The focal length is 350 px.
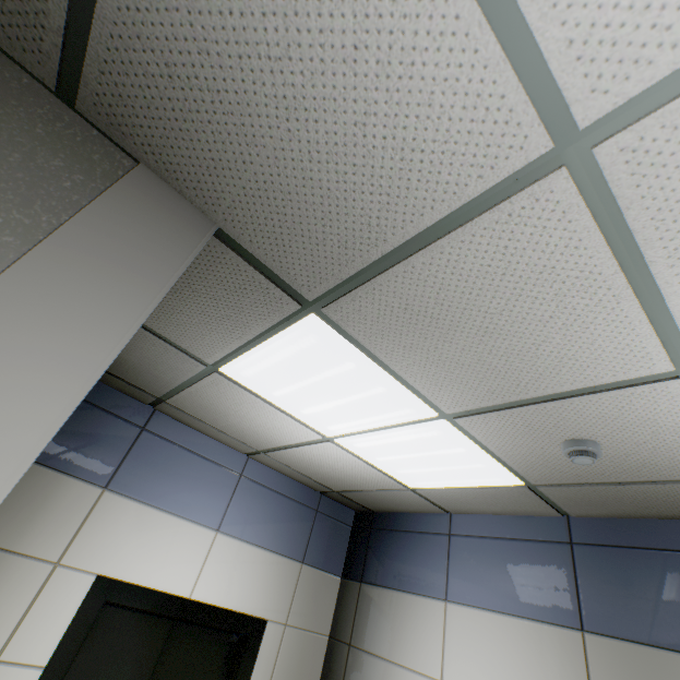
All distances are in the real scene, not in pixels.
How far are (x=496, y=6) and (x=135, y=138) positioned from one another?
1011mm

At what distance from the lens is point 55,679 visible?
2188 mm

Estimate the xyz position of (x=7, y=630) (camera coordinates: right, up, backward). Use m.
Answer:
(-2.03, -1.77, -2.14)

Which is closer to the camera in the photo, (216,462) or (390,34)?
(390,34)

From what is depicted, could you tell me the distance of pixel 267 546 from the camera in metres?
3.35

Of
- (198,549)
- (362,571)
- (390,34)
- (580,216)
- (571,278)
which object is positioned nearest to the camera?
(390,34)

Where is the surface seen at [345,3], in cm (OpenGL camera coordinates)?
(1, 69, -72)

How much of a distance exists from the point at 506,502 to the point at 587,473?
860 mm

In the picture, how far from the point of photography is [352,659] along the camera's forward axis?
3171 millimetres

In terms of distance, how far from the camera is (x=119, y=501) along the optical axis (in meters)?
2.71

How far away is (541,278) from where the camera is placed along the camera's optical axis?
1.10 metres

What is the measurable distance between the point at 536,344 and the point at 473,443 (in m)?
0.98

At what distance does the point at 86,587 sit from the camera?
7.99 ft

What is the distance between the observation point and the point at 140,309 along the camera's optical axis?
99cm

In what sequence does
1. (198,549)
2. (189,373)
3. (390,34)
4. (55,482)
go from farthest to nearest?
(198,549) > (55,482) > (189,373) > (390,34)

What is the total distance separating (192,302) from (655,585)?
312 cm

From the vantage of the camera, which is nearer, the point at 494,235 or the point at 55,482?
the point at 494,235

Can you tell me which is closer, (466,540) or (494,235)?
(494,235)

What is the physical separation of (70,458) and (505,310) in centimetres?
307

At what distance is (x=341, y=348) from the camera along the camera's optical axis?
1665mm

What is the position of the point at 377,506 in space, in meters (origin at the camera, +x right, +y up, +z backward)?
(0.40, -1.81, -3.78)

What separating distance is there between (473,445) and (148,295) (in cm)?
190

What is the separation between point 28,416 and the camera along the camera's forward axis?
767 millimetres
